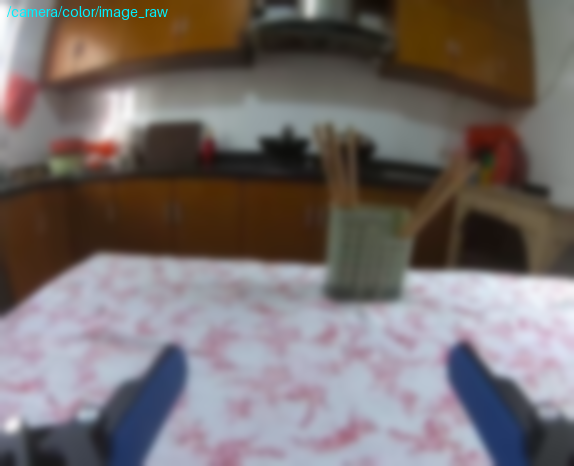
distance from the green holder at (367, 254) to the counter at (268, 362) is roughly 0.22m
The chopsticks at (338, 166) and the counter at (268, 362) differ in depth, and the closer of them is the counter.
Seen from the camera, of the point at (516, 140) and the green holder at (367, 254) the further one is the point at (516, 140).
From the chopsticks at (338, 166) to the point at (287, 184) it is 1.19m.
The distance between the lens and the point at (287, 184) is 1.60m.
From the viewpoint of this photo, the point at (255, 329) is 0.38m away.
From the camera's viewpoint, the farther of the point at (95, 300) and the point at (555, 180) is the point at (555, 180).
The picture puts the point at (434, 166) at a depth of 2.10m.
